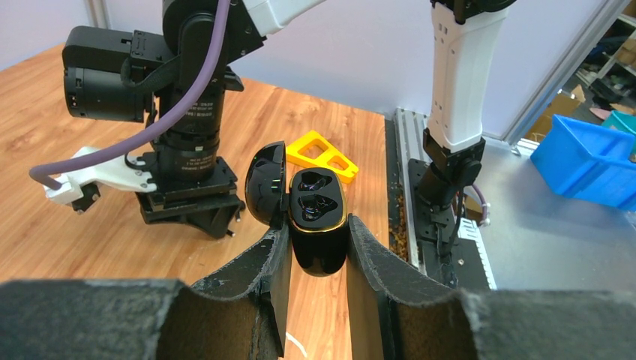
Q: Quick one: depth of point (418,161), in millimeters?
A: 643 mm
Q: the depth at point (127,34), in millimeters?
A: 265 mm
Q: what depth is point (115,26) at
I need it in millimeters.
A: 753 mm
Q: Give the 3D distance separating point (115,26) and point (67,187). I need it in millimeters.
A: 674 mm
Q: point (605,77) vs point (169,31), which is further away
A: point (605,77)
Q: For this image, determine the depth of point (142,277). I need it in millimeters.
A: 364 mm
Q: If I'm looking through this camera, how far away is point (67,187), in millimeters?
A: 264 mm
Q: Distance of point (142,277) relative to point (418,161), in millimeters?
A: 505 mm
